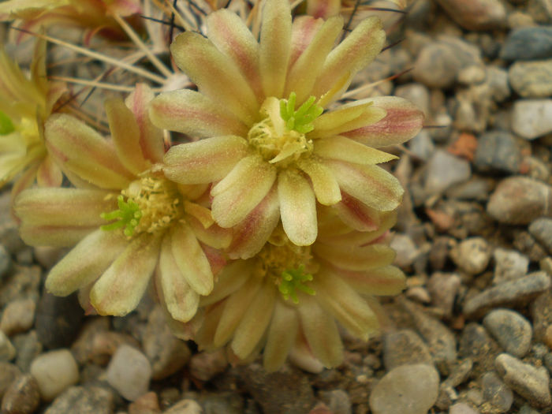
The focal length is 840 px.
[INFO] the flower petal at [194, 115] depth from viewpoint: 92 mm
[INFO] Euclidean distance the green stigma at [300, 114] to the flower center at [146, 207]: 22 mm
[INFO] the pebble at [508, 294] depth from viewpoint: 117 mm
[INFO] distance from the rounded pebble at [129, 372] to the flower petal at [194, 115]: 44 mm
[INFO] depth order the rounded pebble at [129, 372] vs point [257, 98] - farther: the rounded pebble at [129, 372]
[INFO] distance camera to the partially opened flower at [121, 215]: 97 mm
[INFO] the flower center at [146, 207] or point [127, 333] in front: the flower center at [146, 207]
